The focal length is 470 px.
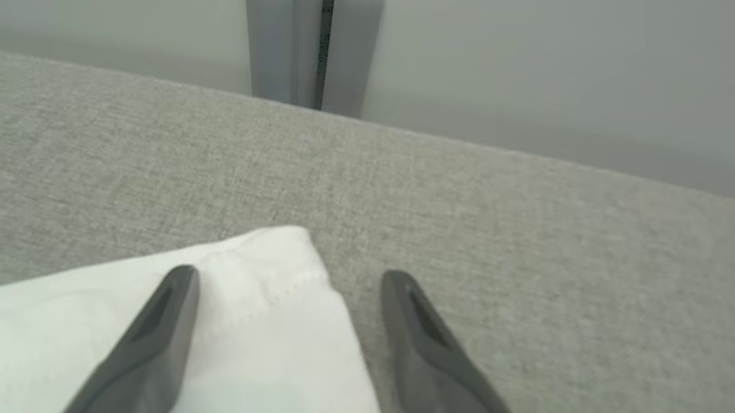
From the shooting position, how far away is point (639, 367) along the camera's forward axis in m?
0.123

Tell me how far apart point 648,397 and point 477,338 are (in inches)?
1.68

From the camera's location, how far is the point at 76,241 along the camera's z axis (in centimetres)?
11.6

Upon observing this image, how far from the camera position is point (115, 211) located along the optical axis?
0.404ft

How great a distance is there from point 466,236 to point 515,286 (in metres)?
0.019

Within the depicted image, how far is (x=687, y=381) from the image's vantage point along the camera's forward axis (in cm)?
12.3

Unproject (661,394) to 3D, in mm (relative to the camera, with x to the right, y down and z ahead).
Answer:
(71, 46, 119)

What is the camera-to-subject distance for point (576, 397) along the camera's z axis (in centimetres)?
11.4

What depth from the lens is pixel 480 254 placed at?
13.4cm

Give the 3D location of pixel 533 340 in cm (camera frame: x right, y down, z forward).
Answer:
(4.1, 3.4, 12.2)

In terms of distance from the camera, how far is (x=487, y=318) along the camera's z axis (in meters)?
0.123

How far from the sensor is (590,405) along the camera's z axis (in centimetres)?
11.3

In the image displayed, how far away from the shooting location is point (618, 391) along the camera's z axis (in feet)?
0.384

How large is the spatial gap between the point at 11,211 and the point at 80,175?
0.85 inches

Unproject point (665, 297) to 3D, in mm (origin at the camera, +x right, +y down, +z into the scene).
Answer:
(82, 25, 139)
